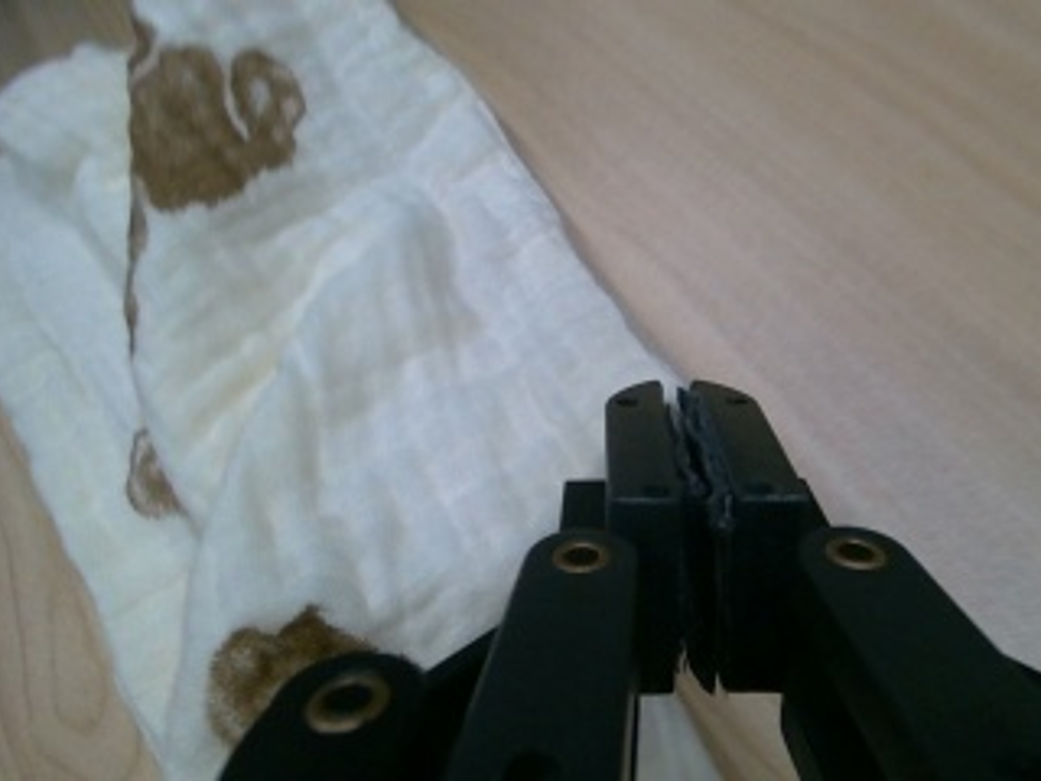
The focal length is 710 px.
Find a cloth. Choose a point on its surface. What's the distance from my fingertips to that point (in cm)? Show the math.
Where the fingertips would meet: pixel (672, 431), depth ≈ 11.2 cm
Cloth: pixel (265, 294), depth ≈ 13.8 cm
Ahead = object depth - fingertip depth = 13.8 - 11.2 = 2.6 cm
Right of the fingertips ≈ -7.8 cm
Down from the fingertips ≈ -2.5 cm
Straight-line distance = sqrt(ahead^2 + right^2 + down^2) = sqrt(2.6^2 + (-7.8)^2 + (-2.5)^2) = 8.6 cm
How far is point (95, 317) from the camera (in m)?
0.170
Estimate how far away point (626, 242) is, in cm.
16.6
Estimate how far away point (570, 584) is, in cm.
6.3
